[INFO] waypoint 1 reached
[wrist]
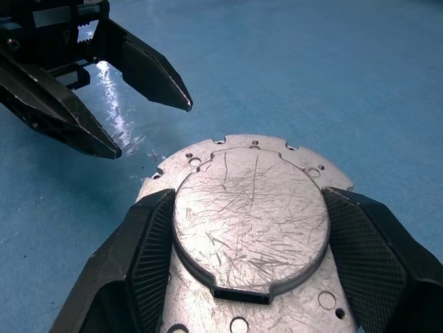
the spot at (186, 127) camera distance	209 mm
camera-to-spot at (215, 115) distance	217 mm
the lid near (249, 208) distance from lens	96 mm
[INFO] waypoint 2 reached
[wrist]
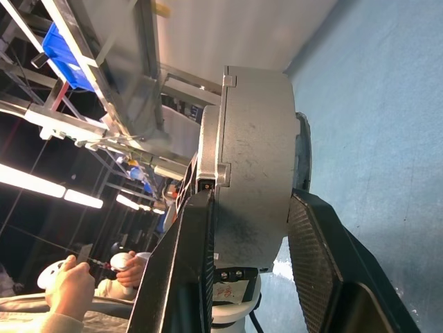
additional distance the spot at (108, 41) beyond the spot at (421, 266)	368 mm
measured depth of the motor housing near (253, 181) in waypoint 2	90 mm
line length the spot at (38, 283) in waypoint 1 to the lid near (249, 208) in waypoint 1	110 mm
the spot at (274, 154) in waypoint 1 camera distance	114 mm
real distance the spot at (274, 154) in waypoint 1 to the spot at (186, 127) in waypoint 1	109 mm
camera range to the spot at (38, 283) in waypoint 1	129 mm
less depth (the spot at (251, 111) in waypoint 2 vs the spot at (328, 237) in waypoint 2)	the spot at (328, 237) in waypoint 2
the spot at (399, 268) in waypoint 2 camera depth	212 mm
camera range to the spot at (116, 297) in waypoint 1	60 mm
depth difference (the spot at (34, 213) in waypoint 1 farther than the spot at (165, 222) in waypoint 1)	67 mm
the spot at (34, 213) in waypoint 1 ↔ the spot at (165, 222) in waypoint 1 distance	112 mm
